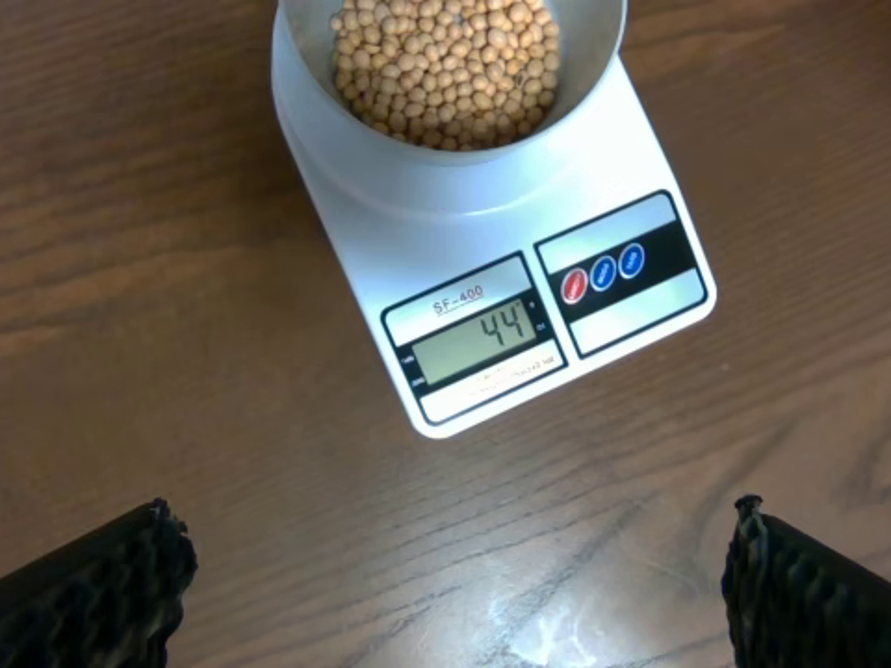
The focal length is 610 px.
Q1. Is the scale located at (522, 256) sitting left or right of the fingertips? Tell me briefly.
A1. My answer: right.

Q2. How far forward of the tool tip is the scale located at (522, 256), along the tool axis (meters)? Tell me briefly.
A2. Estimated 0.181 meters.

Q3. What's the approach-axis offset to the display located at (492, 333) from the fingertips (meters)? Tell me briefly.
A3. 0.166 meters.

